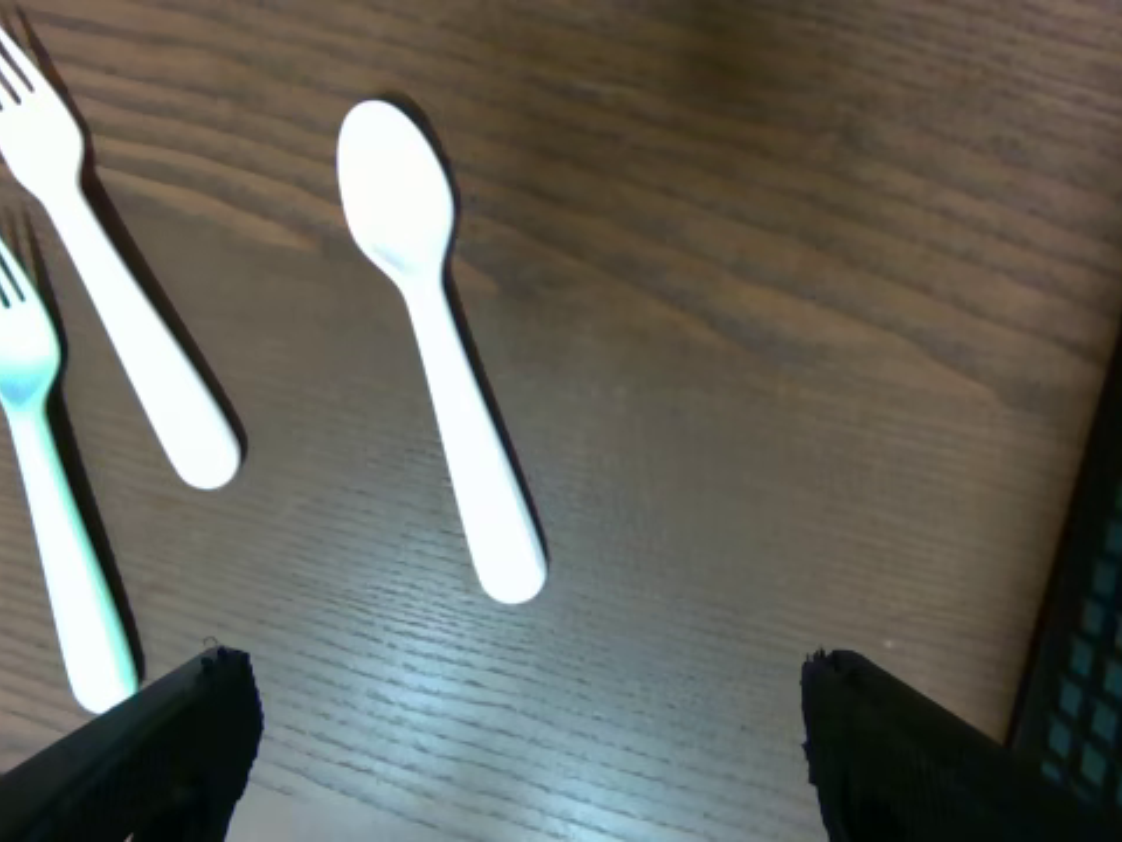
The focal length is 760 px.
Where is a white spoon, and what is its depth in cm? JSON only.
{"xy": [393, 185], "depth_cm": 23.2}
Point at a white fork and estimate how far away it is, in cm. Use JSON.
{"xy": [19, 106], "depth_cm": 24.0}
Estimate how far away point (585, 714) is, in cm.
25.1
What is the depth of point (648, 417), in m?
0.243
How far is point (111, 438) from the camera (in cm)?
25.0
